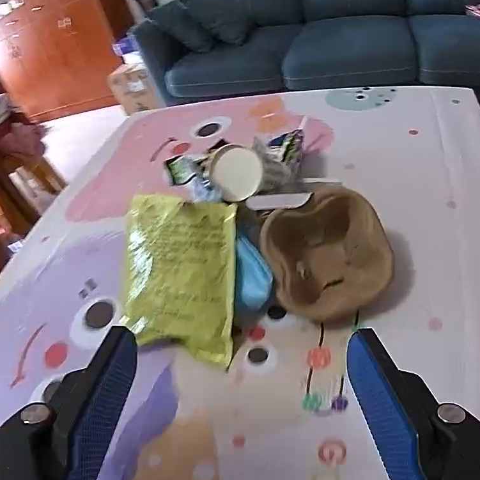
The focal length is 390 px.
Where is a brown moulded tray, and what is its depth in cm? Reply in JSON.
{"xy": [328, 251], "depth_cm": 40.6}
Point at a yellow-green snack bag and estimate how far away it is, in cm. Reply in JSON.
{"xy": [179, 254], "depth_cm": 38.3}
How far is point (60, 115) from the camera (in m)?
3.479
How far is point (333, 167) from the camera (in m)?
0.556
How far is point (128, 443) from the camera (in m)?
0.343
